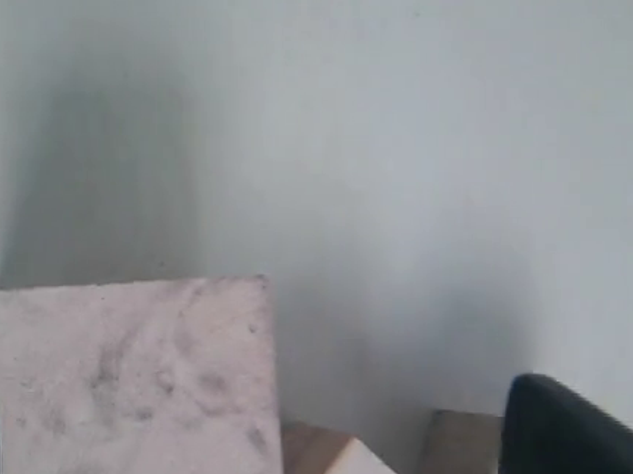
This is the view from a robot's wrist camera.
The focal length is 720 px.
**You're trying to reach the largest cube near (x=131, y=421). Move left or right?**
left

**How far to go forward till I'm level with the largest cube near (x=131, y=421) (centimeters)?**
roughly 6 cm

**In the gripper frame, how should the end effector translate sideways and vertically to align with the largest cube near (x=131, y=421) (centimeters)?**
left by 3 cm; down by 4 cm

